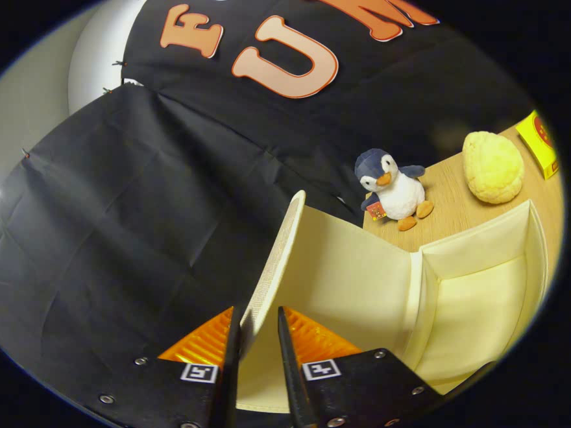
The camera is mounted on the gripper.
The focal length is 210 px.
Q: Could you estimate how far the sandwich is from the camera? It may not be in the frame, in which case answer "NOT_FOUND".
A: NOT_FOUND
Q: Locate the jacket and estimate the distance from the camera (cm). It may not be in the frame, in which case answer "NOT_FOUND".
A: NOT_FOUND
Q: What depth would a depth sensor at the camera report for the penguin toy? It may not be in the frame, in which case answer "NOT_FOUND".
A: ~43.8 centimetres
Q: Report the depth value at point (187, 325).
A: ~55.0 centimetres
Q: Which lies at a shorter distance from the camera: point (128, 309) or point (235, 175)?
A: point (128, 309)
